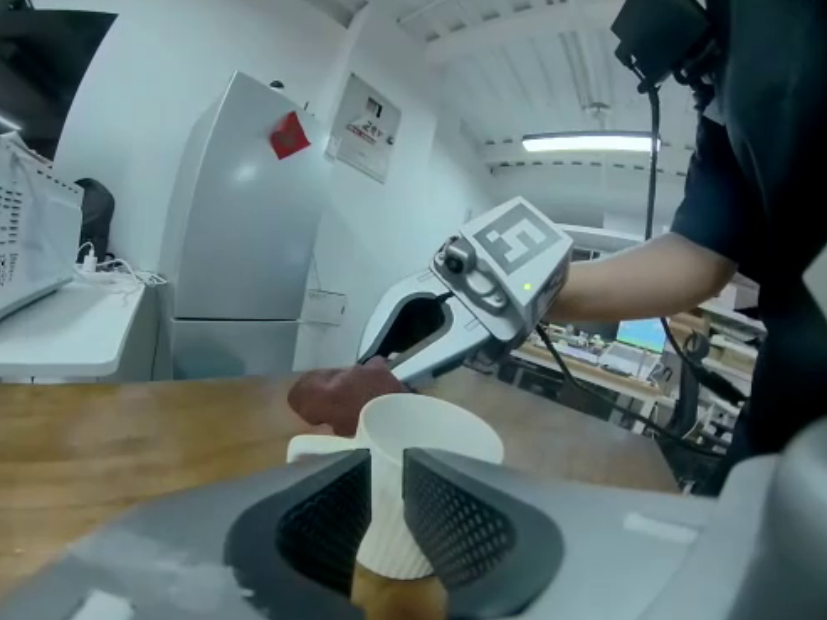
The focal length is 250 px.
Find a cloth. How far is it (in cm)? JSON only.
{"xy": [337, 390], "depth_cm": 16.7}
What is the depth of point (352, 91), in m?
1.137
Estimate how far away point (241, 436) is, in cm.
22.7
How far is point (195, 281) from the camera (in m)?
0.674
